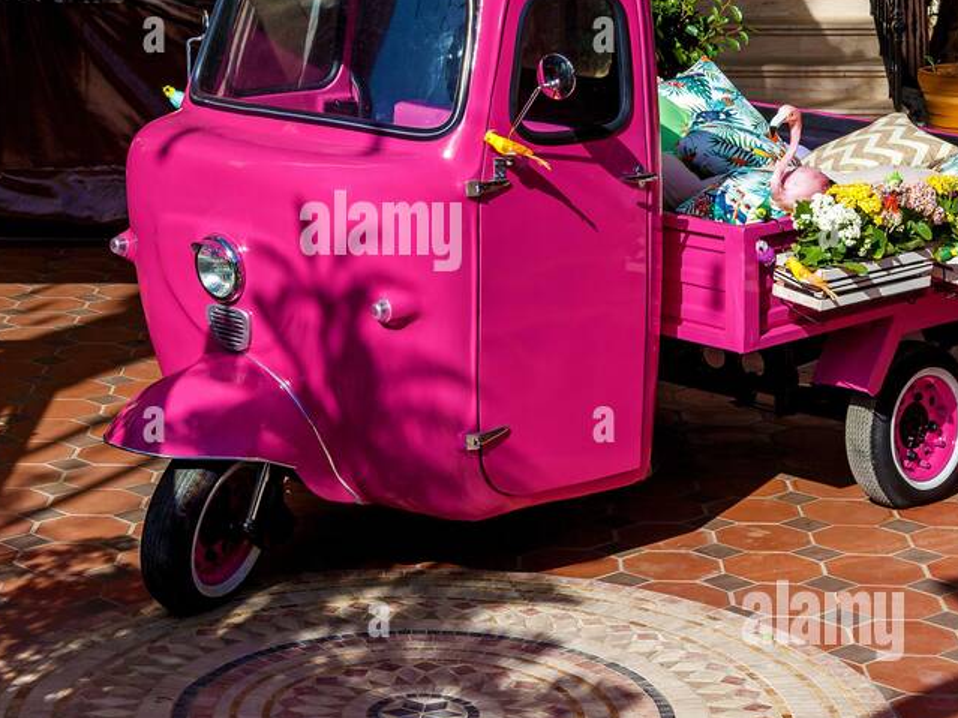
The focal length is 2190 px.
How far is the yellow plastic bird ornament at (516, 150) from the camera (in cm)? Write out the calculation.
Endpoints: (483, 140), (549, 165)
Real span ≈ 22.0 cm
Span in the image = sqrt((549 - 483)^2 + (165 - 140)^2) = 71 px
Distance = focal length * real span / span in the image = 2190 * 22.0 / 71 = 678.6 cm
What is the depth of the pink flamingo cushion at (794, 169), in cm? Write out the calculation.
Endpoints: (778, 108), (817, 196)
Real span ≈ 33.6 cm
Span in the image = sqrt((817 - 778)^2 + (196 - 108)^2) = 96 px
Distance = focal length * real span / span in the image = 2190 * 33.6 / 96 = 766.5 cm
